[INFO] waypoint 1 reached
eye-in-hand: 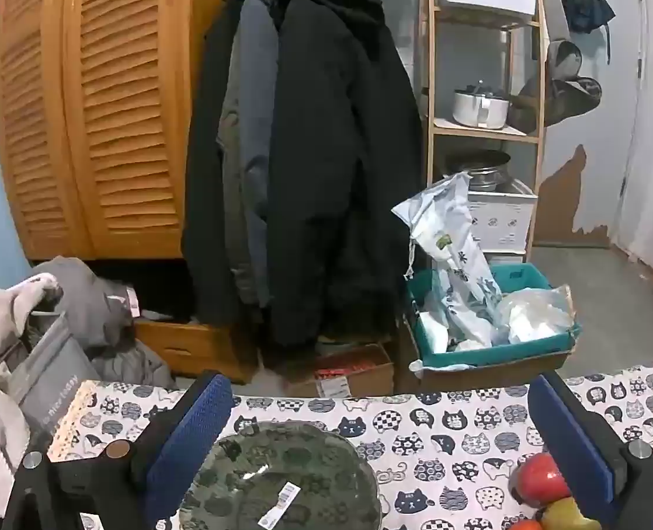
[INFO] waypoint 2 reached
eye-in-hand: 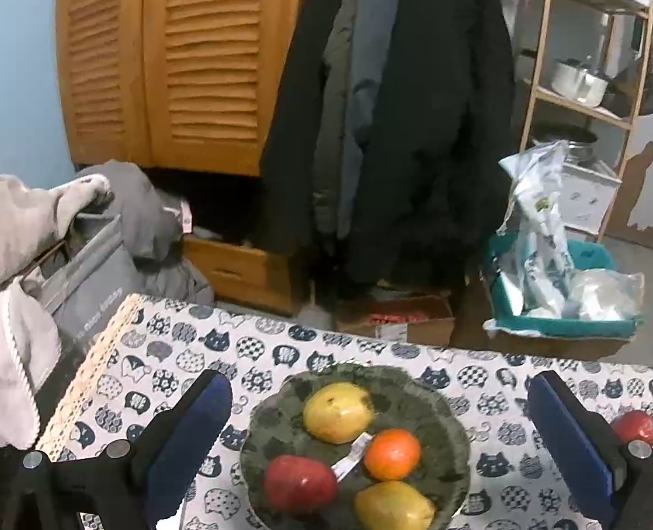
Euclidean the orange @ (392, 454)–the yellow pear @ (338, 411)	73 mm
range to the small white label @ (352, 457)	374 mm
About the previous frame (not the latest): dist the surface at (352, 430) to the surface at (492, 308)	398 mm
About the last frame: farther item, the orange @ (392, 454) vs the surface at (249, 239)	the surface at (249, 239)
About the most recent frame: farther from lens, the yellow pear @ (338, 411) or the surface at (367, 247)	the surface at (367, 247)
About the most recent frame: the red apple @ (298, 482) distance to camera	295 mm
